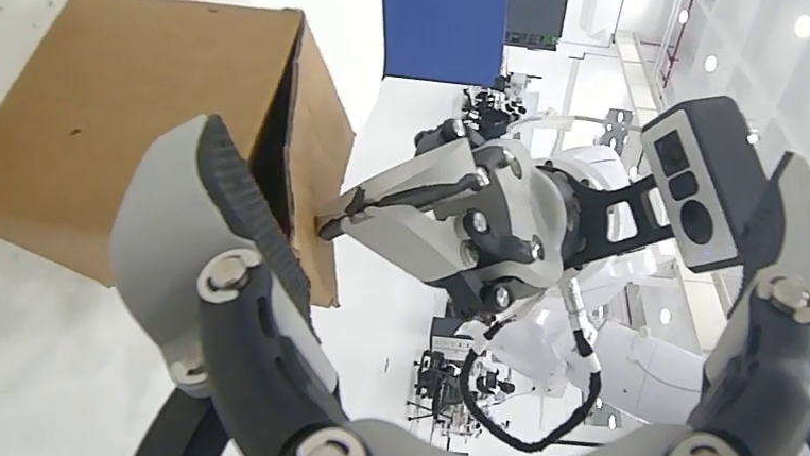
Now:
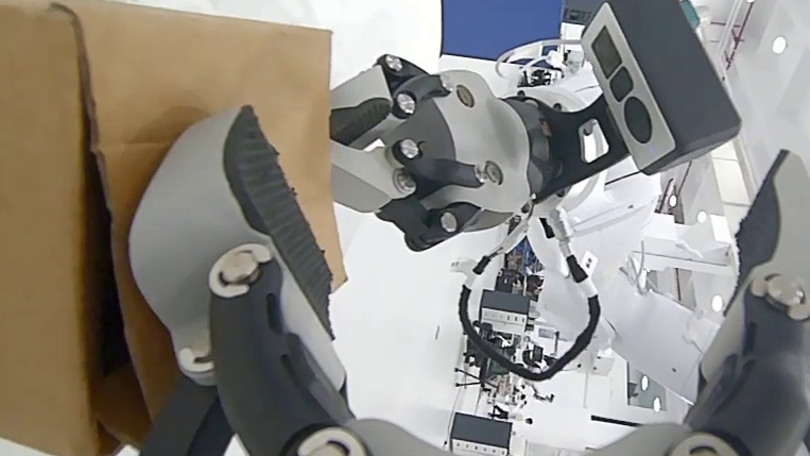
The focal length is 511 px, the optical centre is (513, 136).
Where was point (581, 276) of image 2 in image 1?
moved
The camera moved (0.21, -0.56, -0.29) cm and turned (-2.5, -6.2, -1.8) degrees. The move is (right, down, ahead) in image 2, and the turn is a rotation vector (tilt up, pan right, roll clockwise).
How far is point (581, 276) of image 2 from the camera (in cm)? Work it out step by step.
In image 1: it moved, so can't triangulate
Estimated depth ≈ 28.8 cm
